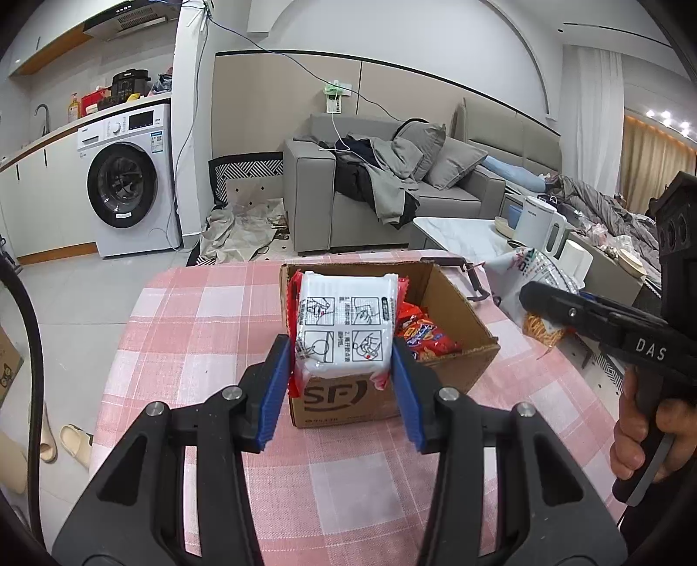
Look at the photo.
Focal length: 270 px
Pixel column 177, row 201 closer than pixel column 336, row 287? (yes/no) no
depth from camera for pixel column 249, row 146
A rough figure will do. About 176cm from the camera.
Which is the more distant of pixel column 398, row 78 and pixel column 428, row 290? The farther one is pixel column 398, row 78.
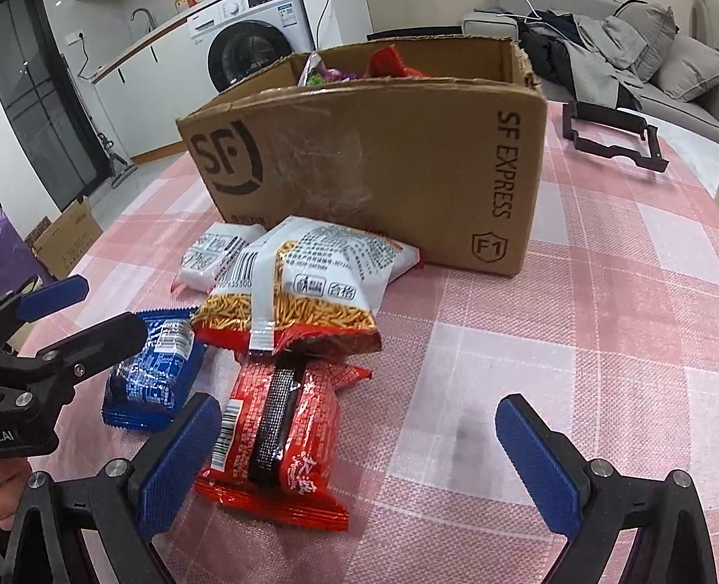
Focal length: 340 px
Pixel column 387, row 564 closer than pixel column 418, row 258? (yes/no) yes
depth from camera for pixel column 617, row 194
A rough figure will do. About 19cm from the camera.
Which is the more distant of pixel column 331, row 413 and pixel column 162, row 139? The farther one is pixel column 162, row 139.
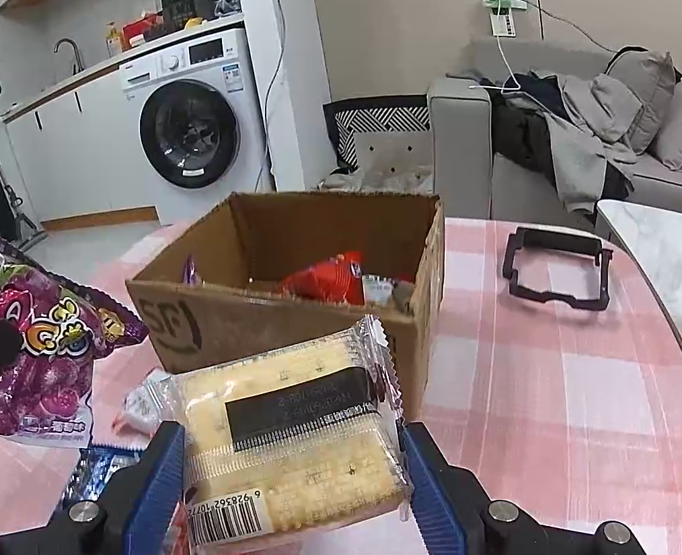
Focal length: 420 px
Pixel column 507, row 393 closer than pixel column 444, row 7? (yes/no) yes
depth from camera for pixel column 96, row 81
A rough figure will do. About 155cm from the camera.
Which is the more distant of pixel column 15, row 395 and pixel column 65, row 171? The farther one is pixel column 65, row 171.
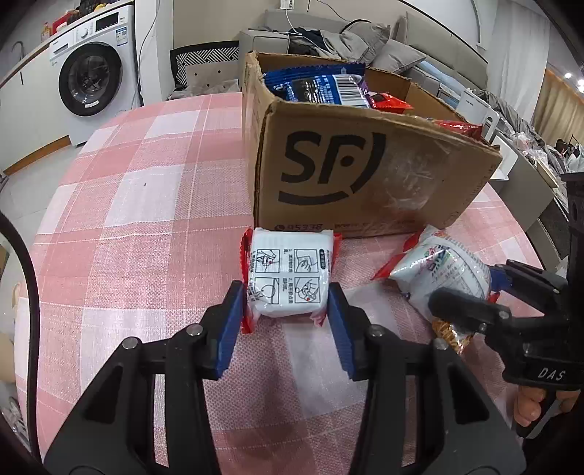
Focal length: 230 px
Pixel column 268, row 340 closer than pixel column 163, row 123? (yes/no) yes
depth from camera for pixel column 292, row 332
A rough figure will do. About 13cm from the camera.
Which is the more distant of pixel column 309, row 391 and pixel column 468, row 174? The farther one is pixel column 468, row 174.
